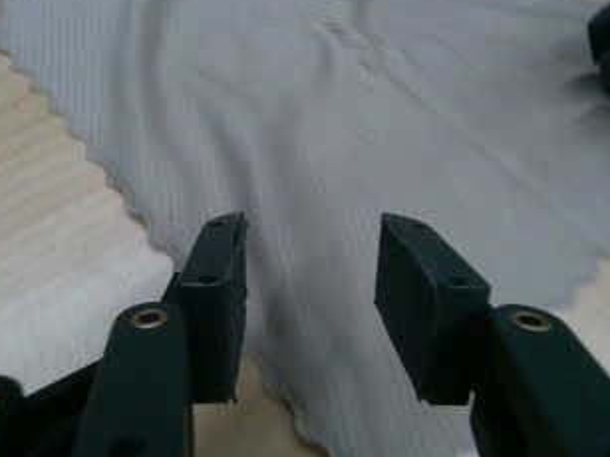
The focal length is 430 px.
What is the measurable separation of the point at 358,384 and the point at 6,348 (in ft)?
0.315

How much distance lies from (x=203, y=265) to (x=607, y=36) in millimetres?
199

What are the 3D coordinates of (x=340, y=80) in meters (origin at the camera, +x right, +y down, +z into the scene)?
(0.014, -0.060, 0.175)

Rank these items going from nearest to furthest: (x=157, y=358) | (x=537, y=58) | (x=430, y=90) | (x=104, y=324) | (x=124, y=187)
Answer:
1. (x=157, y=358)
2. (x=104, y=324)
3. (x=124, y=187)
4. (x=430, y=90)
5. (x=537, y=58)

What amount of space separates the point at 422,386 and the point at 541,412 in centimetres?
2.5

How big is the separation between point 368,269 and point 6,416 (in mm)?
105

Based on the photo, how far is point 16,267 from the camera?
12.0 centimetres

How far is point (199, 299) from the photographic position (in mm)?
71

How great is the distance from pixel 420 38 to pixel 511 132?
0.192ft

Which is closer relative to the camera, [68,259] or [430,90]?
[68,259]

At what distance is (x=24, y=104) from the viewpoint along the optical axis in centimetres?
14.9

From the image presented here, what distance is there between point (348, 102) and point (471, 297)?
116 millimetres

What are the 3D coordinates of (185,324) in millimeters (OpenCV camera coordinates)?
(-19, 15, 67)

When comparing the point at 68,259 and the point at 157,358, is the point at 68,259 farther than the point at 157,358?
Yes

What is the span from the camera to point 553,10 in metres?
0.220

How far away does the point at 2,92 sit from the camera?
0.150 metres

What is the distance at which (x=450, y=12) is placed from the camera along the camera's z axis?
208 millimetres

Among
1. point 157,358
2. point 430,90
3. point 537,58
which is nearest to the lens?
point 157,358

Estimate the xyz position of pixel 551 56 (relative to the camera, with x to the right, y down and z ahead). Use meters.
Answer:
(0.111, -0.078, 0.203)

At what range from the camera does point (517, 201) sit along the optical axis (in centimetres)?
16.0

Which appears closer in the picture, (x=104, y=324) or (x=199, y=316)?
(x=199, y=316)

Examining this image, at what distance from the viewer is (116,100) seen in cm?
15.5

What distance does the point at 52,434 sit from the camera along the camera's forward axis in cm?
5.8
